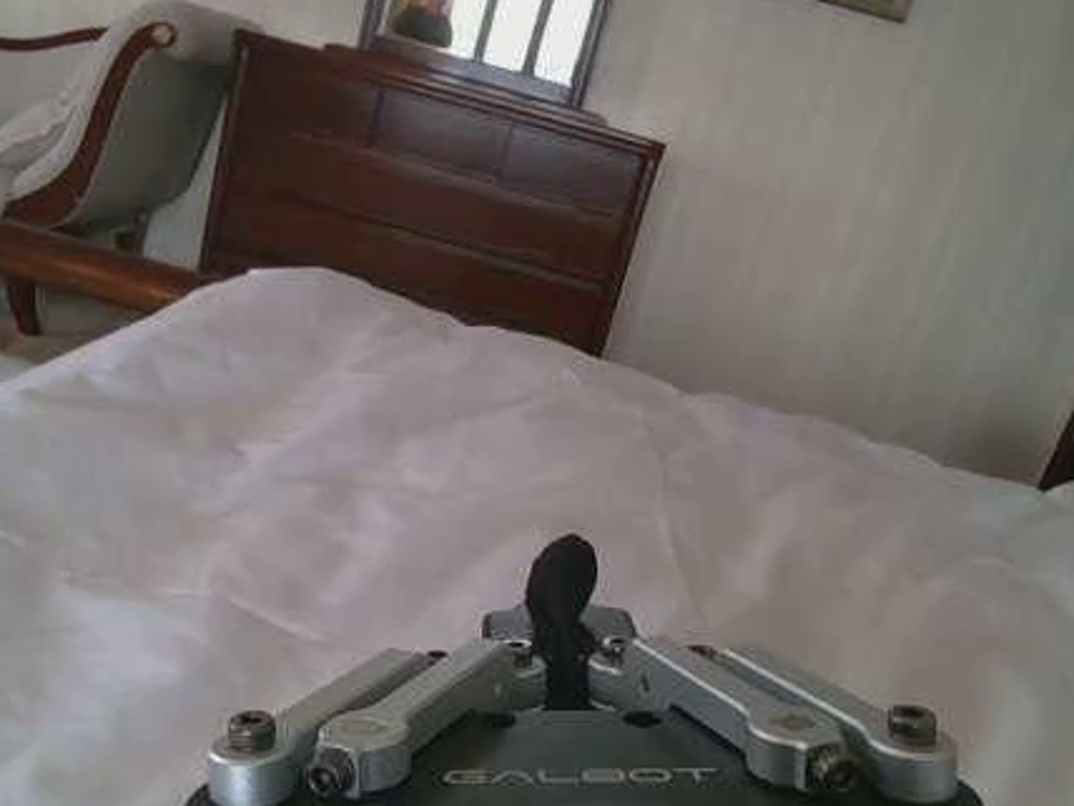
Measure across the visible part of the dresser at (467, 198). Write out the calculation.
Physical size: about 114.6 cm
Edge pixels: (221, 147), (636, 234)
Size in the image = sqrt((636 - 221)^2 + (234 - 147)^2) = 424 px
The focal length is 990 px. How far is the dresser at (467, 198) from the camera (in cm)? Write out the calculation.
Distance = focal length * physical size / size in the image = 990 * 114.6 / 424 = 267.6 cm
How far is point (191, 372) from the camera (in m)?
0.79
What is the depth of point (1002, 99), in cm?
295.4
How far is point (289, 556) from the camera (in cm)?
57.4
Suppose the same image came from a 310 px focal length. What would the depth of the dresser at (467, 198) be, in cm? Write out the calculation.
Distance = focal length * physical size / size in the image = 310 * 114.6 / 424 = 83.8 cm
